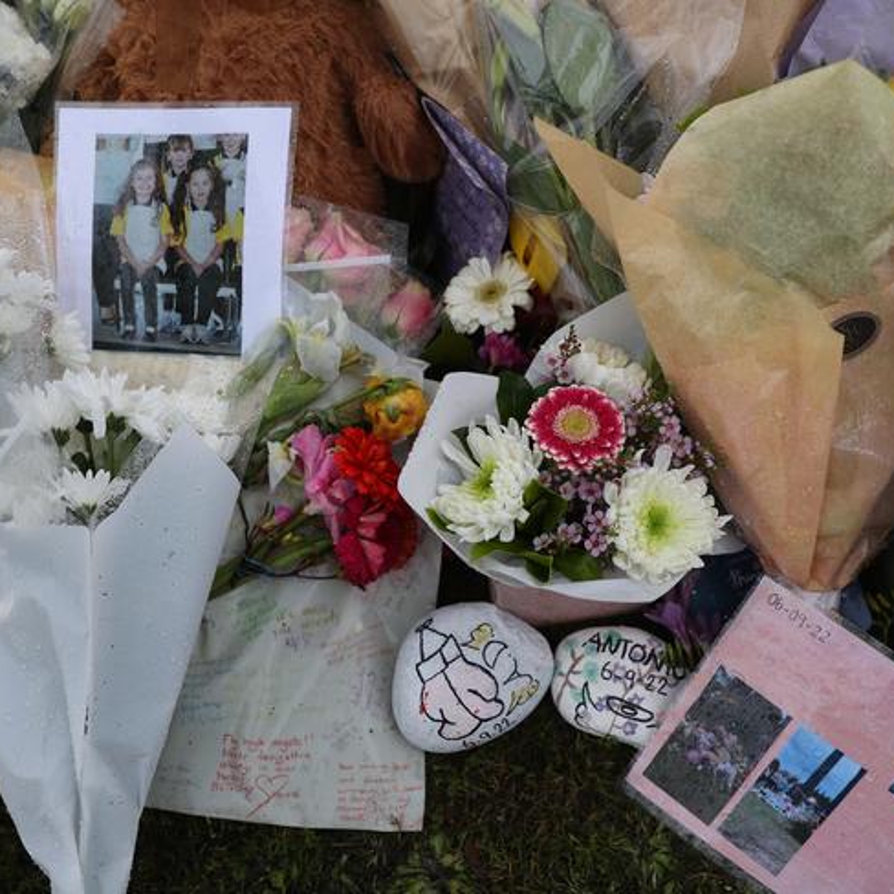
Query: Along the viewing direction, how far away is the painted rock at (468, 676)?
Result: 1.40 meters
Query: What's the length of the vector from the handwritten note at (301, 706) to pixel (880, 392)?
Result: 0.57 meters
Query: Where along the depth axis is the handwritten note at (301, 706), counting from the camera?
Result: 1.43 meters
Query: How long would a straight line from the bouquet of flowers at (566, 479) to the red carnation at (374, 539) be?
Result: 0.19 meters
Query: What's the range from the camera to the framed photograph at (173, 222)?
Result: 1.42 meters
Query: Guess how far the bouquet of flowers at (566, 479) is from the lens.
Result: 1.25 meters
